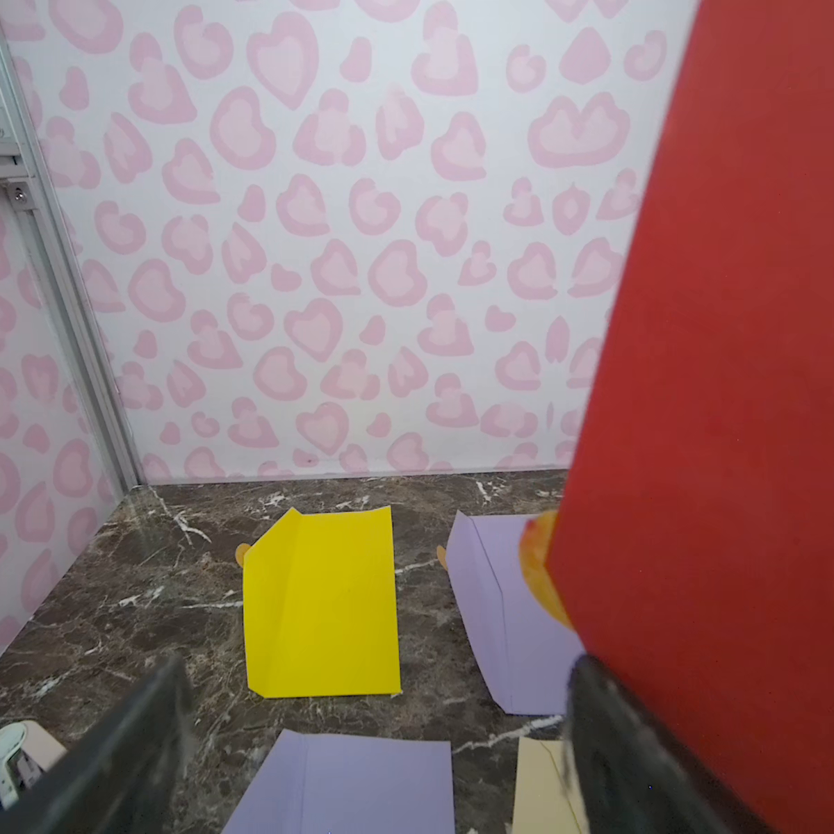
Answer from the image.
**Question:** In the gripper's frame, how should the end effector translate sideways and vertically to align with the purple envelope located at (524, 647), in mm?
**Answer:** 129 millimeters to the right, 258 millimeters down.

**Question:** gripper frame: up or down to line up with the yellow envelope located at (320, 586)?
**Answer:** Down.

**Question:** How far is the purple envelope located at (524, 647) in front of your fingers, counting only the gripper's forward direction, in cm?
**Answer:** 21.0 centimeters.

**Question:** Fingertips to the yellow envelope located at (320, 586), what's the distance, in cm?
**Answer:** 39.4 centimeters.

